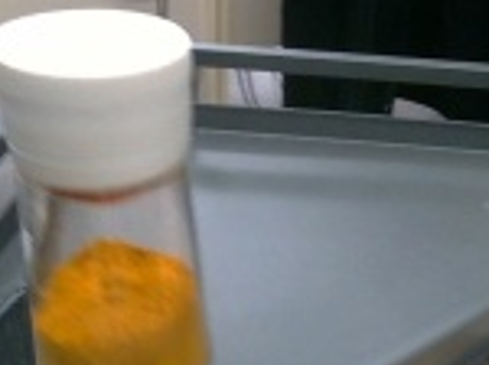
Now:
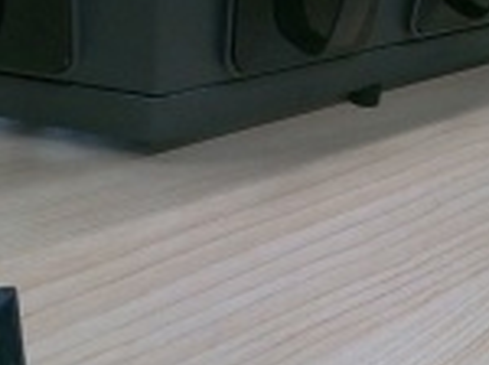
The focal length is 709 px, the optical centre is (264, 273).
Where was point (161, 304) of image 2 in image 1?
out of view
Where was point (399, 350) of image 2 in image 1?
out of view
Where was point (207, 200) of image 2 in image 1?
out of view
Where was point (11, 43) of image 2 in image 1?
out of view
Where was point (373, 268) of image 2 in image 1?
out of view
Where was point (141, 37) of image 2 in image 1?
out of view
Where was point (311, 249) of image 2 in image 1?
out of view
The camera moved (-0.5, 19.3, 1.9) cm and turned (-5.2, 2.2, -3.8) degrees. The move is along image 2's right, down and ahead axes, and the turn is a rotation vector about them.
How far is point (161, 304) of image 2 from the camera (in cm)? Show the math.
In image 1: out of view, so can't triangulate
Depth by eye ≈ 22.9 cm
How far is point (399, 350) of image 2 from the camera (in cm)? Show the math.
In image 1: out of view, so can't triangulate
Depth by eye ≈ 22.5 cm
